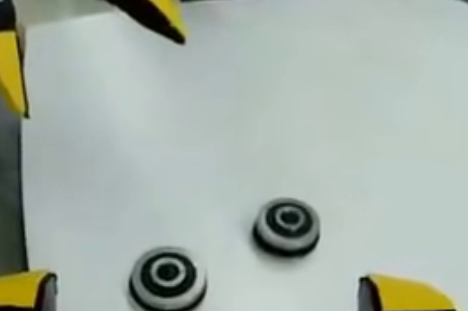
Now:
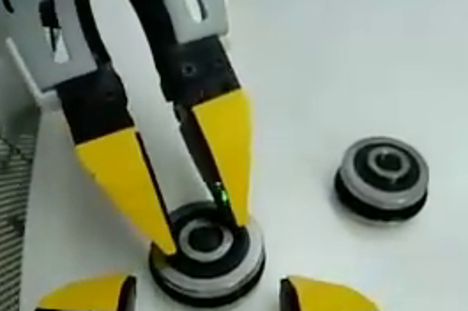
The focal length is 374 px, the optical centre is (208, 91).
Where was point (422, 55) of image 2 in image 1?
[330, 120]
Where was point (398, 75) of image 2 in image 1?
[306, 139]
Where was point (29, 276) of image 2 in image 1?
hidden
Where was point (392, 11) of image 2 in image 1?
[309, 76]
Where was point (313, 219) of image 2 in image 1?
[237, 256]
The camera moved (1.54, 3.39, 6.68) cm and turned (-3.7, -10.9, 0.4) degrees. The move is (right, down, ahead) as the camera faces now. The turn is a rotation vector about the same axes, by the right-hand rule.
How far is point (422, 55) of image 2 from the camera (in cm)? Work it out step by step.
Match in image 1: (330, 120)
Lens distortion: too large to triangulate
Estimated depth ≈ 26.1 cm
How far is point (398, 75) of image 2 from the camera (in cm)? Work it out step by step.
Match in image 1: (306, 139)
Lens distortion: too large to triangulate
Estimated depth ≈ 24.1 cm
